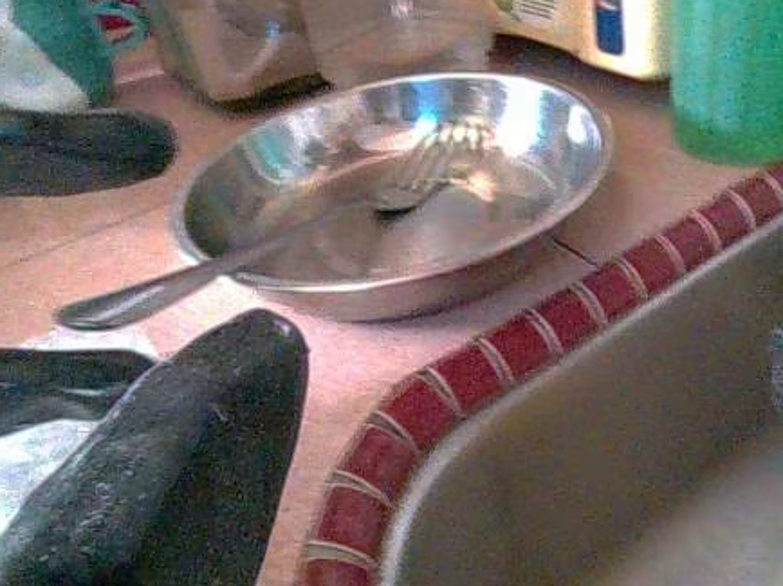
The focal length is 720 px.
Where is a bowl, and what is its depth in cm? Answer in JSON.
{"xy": [240, 195], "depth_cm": 29.0}
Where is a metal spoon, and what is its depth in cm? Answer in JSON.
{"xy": [421, 173], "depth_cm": 31.1}
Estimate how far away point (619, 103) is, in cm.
33.5
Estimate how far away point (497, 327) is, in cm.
23.3
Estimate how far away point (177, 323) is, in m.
0.260
